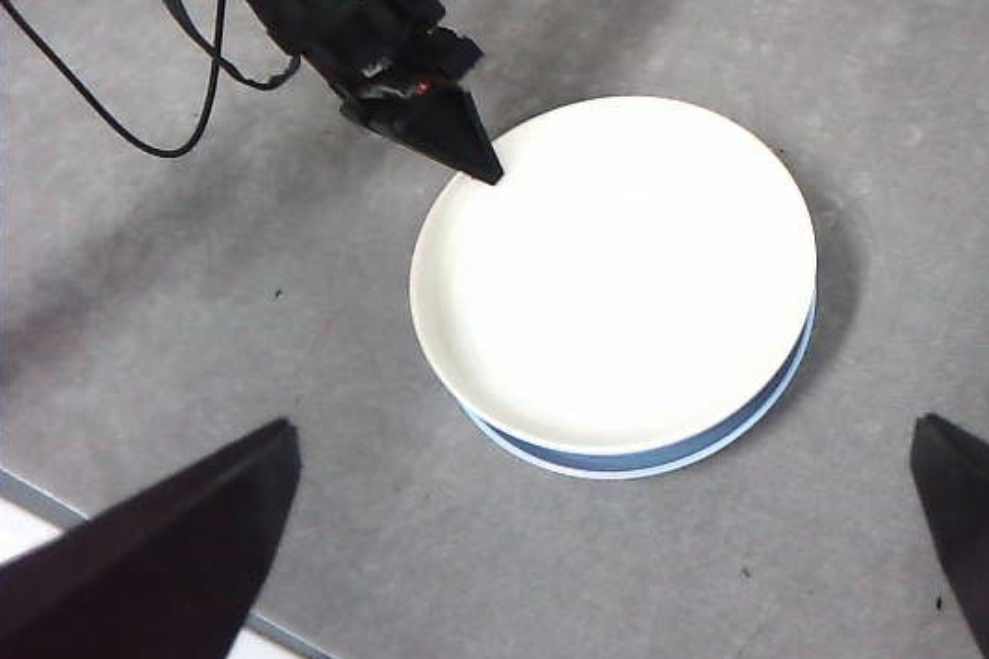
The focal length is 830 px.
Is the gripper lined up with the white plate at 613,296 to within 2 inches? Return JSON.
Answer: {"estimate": false}
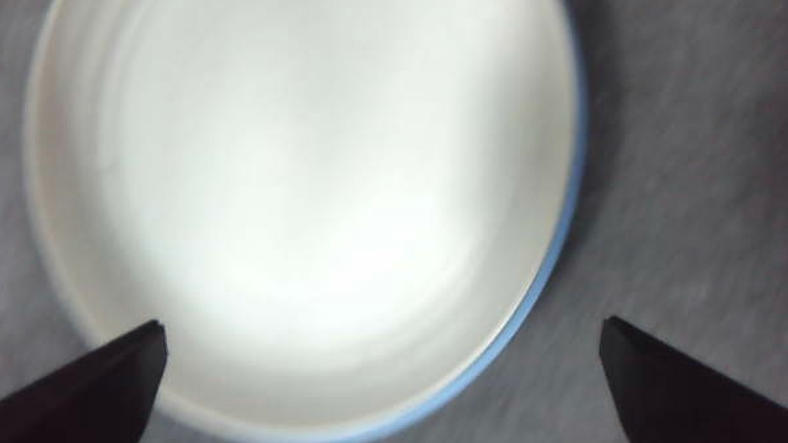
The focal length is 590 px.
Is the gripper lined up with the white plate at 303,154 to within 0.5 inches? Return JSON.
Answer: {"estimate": false}
